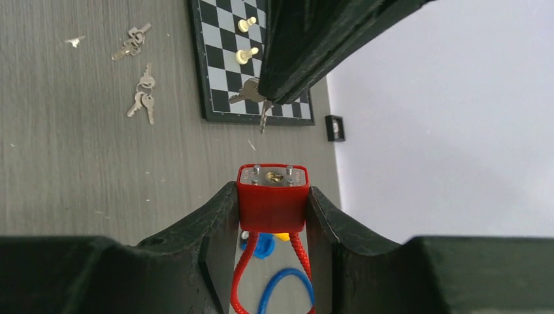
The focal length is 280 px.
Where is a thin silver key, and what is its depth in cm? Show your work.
Pixel: (129, 49)
Edge pixels: (112, 53), (137, 45)
Size in pixels = sqrt((137 - 112)^2 + (53 - 45)^2) = 26 px
Real size: about 3.3 cm
Depth = focal length * real size / size in pixels = 280 * 3.3 / 26 = 35.5 cm
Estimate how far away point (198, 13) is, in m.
0.43
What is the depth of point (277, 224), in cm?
13.8
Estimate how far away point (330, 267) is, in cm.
7.1
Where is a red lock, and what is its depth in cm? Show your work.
Pixel: (272, 183)
Edge pixels: (273, 163), (273, 233)
Size in pixels = 233 - 163 = 70 px
Real size: about 3.4 cm
Depth = focal length * real size / size in pixels = 280 * 3.4 / 70 = 13.6 cm
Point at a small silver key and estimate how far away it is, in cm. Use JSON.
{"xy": [137, 33], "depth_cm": 36.8}
